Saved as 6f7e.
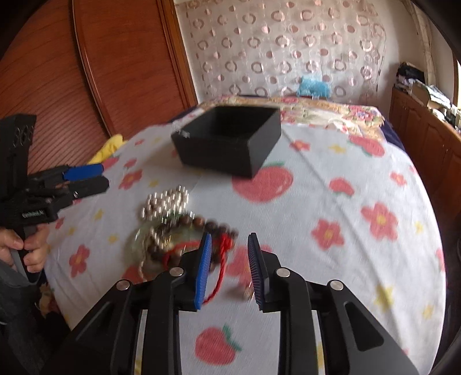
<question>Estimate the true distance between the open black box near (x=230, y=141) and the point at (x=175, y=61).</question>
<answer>Approximately 52.5 in</answer>
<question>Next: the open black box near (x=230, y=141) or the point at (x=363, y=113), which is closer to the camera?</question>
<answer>The open black box near (x=230, y=141)</answer>
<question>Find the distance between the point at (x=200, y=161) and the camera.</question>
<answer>Approximately 9.9 in</answer>
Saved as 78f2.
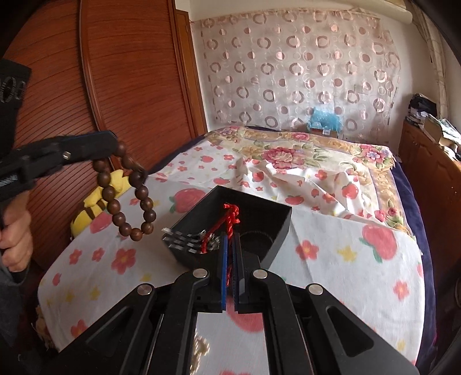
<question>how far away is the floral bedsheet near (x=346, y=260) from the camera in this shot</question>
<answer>Approximately 8.0 in</answer>
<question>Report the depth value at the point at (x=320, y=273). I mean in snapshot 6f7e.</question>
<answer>Approximately 5.0 in</answer>
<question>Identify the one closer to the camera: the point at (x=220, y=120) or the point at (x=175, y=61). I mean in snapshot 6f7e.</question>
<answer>The point at (x=220, y=120)</answer>
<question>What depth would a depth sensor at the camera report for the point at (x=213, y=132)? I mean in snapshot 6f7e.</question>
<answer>Approximately 12.4 in</answer>
